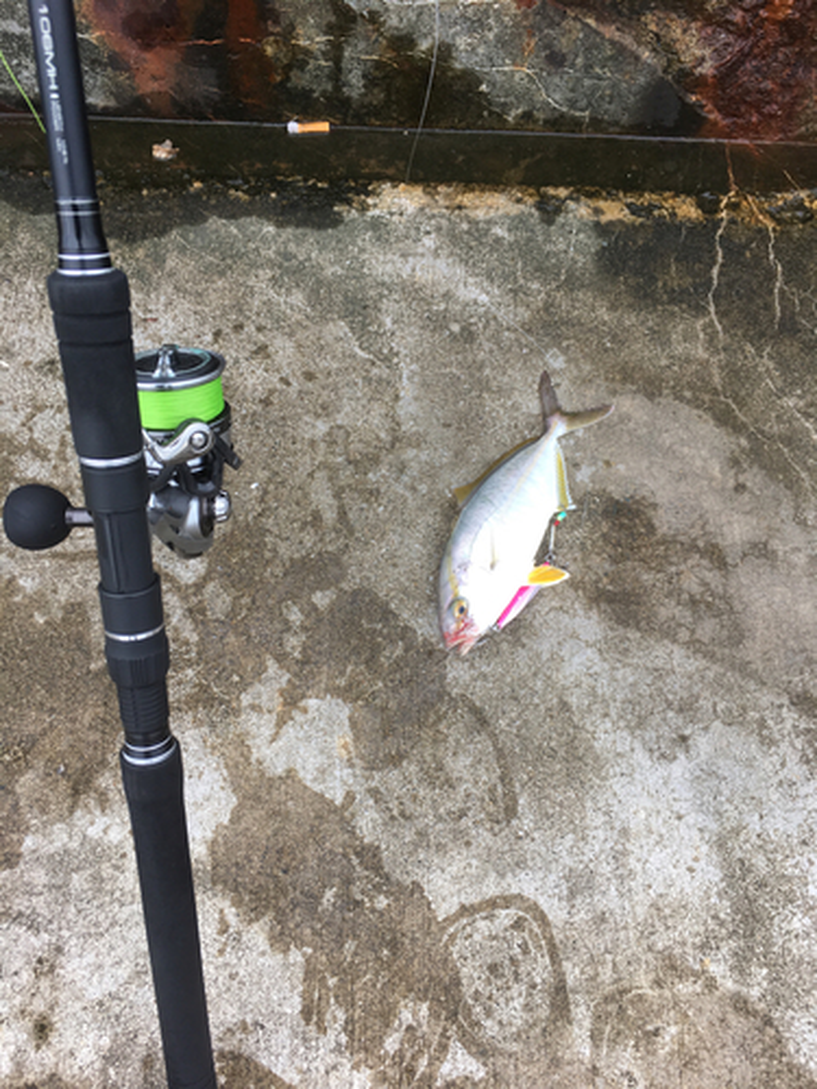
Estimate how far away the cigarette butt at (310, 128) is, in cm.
77.3
